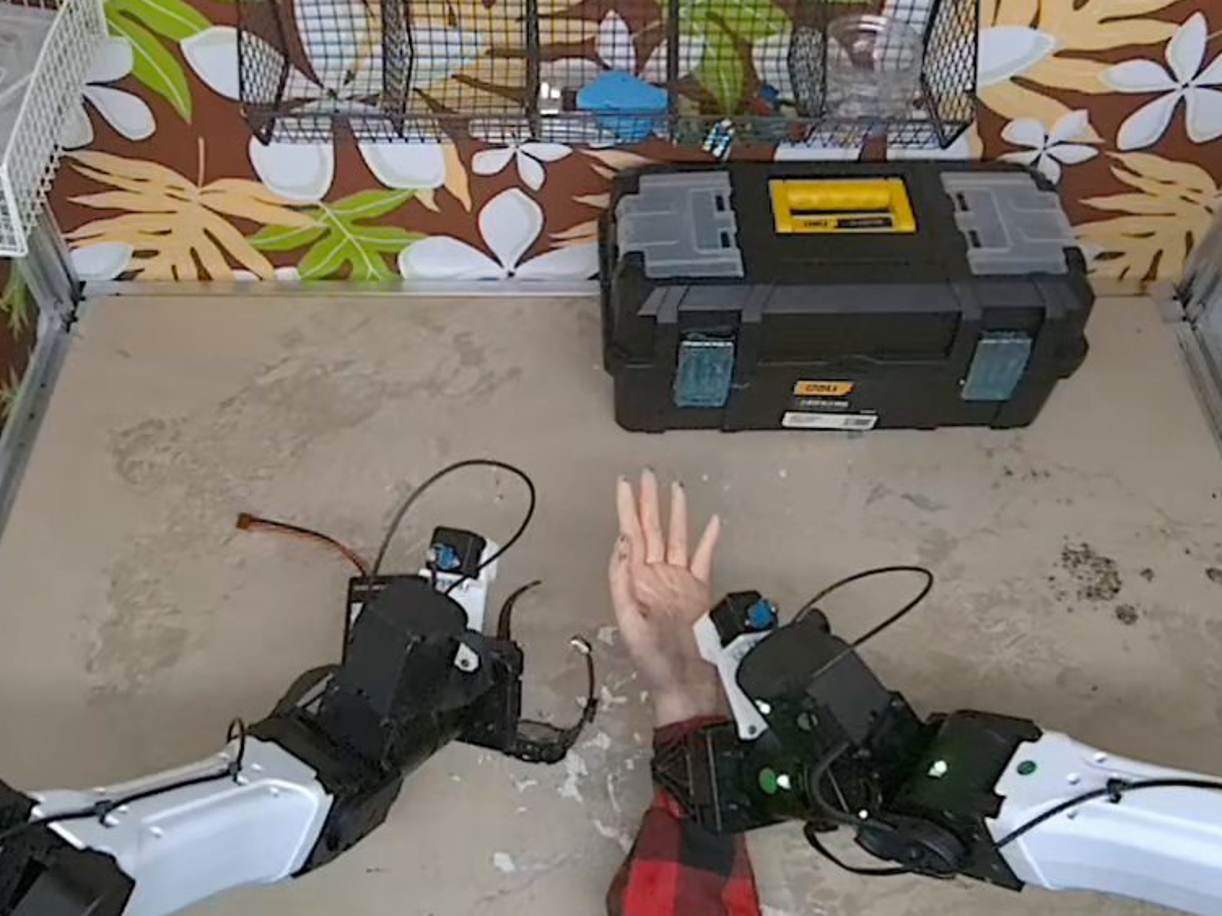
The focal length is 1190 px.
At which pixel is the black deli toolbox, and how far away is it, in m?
(744, 293), 0.986 m
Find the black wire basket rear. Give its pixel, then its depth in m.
(464, 17), 0.996 m
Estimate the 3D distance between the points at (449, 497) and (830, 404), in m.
0.354
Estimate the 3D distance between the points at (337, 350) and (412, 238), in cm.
14.6
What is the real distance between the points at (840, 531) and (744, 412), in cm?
13.5
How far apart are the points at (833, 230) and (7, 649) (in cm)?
78.5
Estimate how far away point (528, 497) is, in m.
0.743
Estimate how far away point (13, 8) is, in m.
0.957
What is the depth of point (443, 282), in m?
1.274
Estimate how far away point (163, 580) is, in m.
1.019
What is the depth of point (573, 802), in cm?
89.8
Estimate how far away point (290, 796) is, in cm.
61.5
